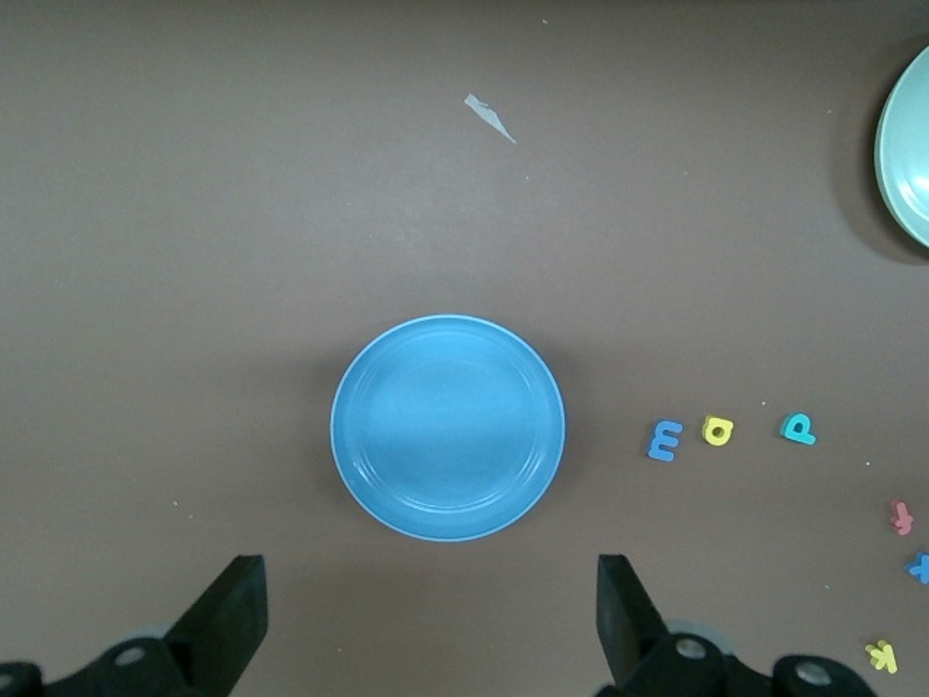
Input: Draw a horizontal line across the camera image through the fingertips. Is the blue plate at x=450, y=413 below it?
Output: no
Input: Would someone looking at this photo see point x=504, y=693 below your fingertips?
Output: yes
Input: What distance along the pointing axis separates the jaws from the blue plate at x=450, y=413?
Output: 12.9 inches
